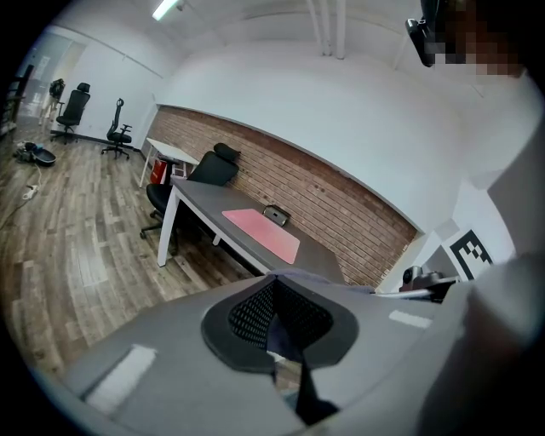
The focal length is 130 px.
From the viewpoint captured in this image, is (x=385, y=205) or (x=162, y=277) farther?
(x=385, y=205)

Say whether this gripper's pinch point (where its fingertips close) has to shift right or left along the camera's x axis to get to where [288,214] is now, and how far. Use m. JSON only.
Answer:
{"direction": "right", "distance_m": 0.121}

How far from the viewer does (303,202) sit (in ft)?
4.000

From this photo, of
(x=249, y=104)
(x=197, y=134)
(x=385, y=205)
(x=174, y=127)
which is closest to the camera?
(x=385, y=205)

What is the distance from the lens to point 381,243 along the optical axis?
3.337ft

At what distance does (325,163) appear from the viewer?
1130 millimetres

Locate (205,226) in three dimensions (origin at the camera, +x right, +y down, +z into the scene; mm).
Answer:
(-902, 140, 1555)

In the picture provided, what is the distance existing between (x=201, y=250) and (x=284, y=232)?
98.7 centimetres

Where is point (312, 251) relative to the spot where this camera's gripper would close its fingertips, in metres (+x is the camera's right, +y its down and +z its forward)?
(0.256, 0.204, 0.759)

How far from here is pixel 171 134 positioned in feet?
5.990

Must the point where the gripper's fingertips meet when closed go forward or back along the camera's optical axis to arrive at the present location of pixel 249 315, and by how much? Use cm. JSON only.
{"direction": "back", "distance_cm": 4.0}

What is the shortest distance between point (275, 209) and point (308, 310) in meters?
1.083

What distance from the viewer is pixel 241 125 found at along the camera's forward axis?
4.476ft

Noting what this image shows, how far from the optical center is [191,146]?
5.403ft

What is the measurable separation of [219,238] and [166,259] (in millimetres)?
656

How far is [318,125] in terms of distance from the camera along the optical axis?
991 mm

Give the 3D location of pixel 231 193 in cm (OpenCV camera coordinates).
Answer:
(-37.8, -18.9, 107.4)

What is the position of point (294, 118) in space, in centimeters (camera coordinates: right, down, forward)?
(18.6, -92.5, 105.0)

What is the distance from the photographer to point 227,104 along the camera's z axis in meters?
1.268

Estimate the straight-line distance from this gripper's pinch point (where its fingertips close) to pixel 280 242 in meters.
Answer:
0.620

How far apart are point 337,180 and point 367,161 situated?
1.026 feet

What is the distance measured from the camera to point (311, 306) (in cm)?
6.6

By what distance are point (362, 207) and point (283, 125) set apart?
1.082 m

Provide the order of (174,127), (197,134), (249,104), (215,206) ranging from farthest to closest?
(174,127)
(197,134)
(249,104)
(215,206)

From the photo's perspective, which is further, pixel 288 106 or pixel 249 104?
pixel 249 104

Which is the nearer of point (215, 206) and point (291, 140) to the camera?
point (215, 206)

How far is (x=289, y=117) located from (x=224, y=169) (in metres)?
0.859
